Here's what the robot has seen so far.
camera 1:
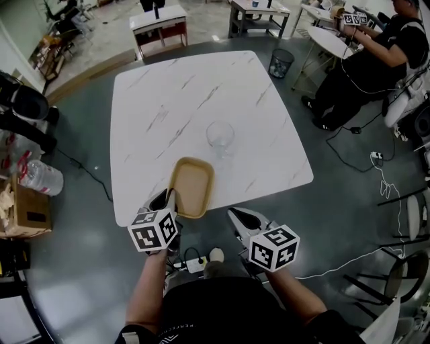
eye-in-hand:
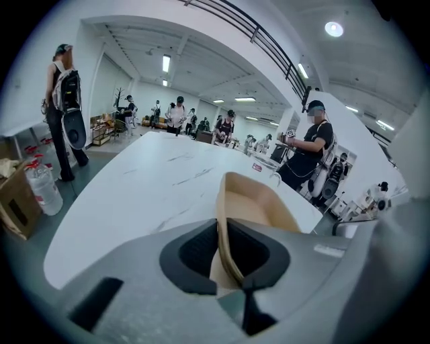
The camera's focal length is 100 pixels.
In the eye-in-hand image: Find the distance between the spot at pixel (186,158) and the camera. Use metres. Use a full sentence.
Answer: The z-distance from the camera to the spot at pixel (186,158) is 0.4 meters.
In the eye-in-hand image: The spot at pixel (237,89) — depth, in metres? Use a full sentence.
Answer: The z-distance from the camera to the spot at pixel (237,89) is 3.4 meters.
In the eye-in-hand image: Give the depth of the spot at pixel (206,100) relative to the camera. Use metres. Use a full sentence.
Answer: The camera is separated from the spot at pixel (206,100) by 4.8 meters.
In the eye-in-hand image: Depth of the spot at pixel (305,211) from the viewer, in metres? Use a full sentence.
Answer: The camera sees the spot at pixel (305,211) at a depth of 0.3 meters.
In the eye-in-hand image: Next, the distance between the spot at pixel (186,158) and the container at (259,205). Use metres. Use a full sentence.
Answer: distance from the spot at pixel (186,158) to the container at (259,205) is roughly 0.3 meters
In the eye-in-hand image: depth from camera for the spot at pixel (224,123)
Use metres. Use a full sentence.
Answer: The spot at pixel (224,123) has a depth from the camera of 2.4 meters.
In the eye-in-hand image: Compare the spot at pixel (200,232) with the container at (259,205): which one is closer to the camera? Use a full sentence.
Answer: Between the spot at pixel (200,232) and the container at (259,205), the one closer to the camera is the spot at pixel (200,232).
